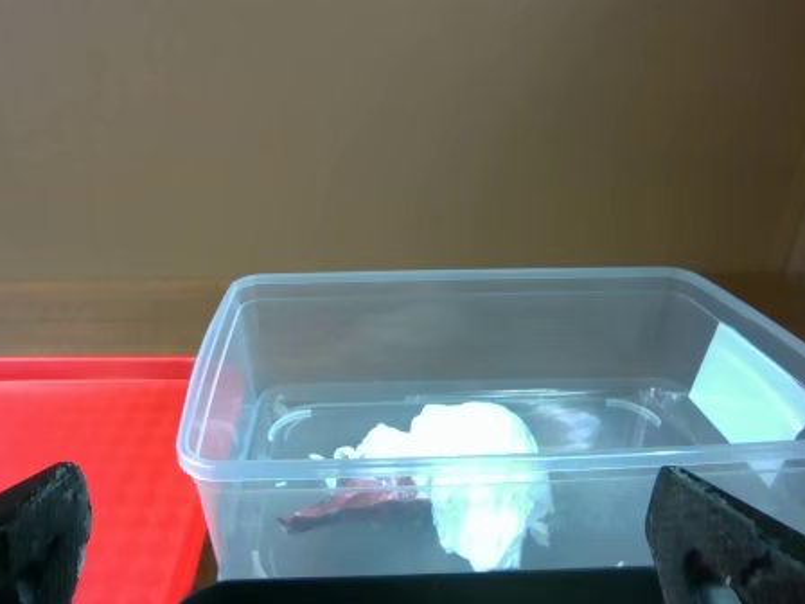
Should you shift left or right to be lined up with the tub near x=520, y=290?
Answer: Right
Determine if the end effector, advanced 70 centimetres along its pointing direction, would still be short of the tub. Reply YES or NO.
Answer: NO
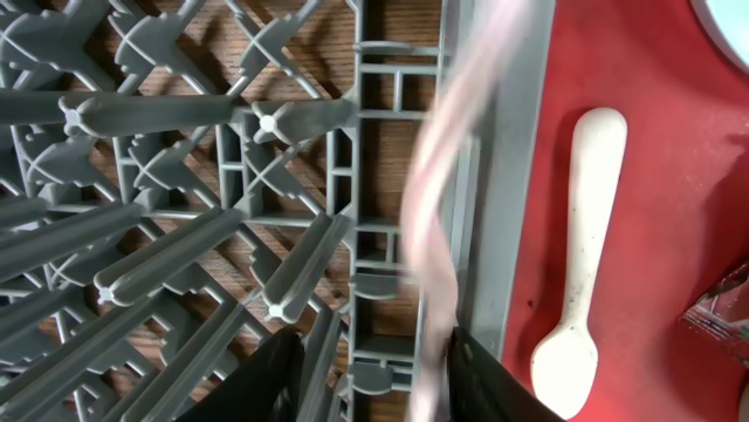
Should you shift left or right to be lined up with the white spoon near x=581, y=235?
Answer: Right
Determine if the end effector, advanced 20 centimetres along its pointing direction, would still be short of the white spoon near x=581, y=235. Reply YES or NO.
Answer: NO
